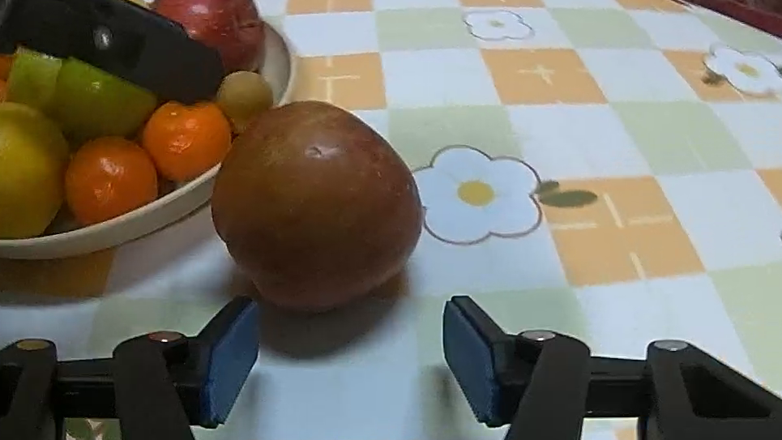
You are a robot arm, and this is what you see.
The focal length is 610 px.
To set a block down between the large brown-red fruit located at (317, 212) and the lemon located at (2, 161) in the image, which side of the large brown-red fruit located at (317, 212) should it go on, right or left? Left
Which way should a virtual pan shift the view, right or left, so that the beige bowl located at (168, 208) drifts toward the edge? Right
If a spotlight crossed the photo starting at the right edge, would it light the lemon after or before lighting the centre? After
